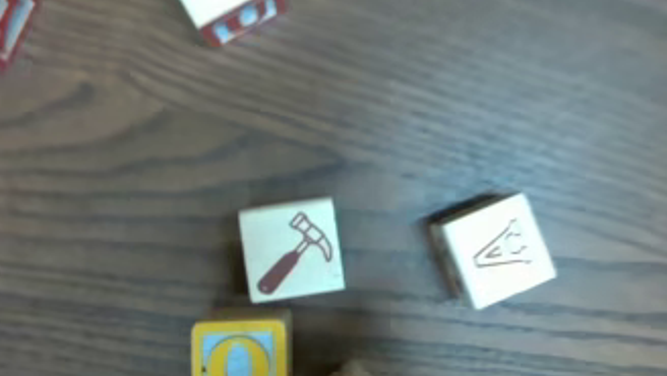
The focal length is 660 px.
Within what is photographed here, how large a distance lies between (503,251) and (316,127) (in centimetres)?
8.1

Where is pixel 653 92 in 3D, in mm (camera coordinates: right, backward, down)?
(121, -242, -36)

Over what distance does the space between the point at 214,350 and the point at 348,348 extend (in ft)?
0.172

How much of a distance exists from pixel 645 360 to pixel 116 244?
0.200 meters

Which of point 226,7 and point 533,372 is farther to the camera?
point 533,372

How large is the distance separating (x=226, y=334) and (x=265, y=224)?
0.037 meters

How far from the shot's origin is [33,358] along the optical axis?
0.241 metres

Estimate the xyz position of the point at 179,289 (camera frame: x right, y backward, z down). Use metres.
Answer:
(-0.054, -0.241, 0.037)

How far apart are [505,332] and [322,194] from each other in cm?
8.5

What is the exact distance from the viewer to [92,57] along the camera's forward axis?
0.805ft

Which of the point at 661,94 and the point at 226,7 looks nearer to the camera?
the point at 226,7

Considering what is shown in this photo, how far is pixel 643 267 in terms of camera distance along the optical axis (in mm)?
239

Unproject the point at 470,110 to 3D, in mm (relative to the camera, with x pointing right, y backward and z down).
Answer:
(51, -243, -28)

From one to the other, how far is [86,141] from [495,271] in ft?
0.493

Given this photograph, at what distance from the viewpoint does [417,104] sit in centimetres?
24.3

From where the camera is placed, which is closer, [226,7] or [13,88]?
[226,7]

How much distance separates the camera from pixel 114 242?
242 millimetres

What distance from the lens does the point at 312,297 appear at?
0.240 m

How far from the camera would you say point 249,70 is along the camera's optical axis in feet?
0.802

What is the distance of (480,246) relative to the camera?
211 millimetres

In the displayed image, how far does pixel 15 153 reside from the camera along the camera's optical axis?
24.5cm
